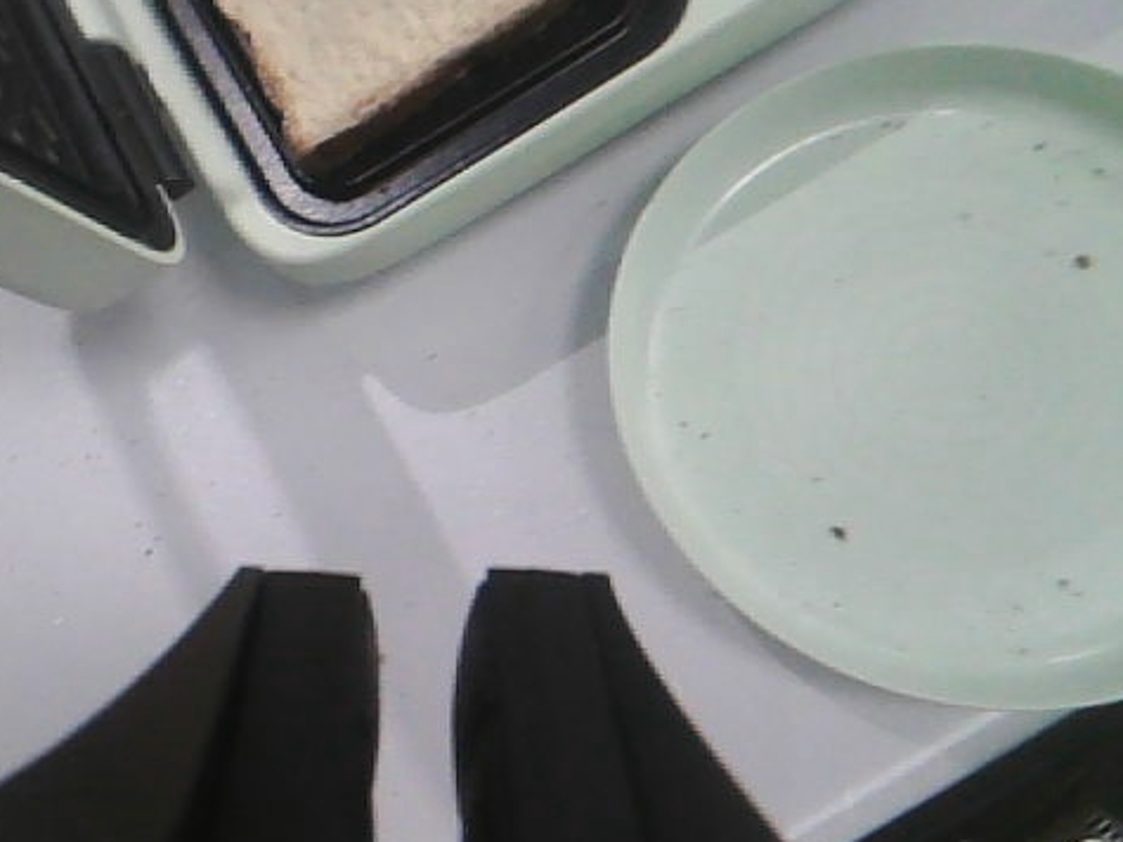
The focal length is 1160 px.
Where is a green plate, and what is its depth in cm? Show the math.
Location: (894, 332)
Edges: (892, 55), (892, 687)
Size in pixels = 687 - 55 = 632 px
Physical size: about 17.8 cm
Distance = focal length * physical size / size in pixels = 1160 * 17.8 / 632 = 32.7 cm
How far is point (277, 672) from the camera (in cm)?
9.8
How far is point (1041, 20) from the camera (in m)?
0.35
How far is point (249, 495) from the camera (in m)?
0.37
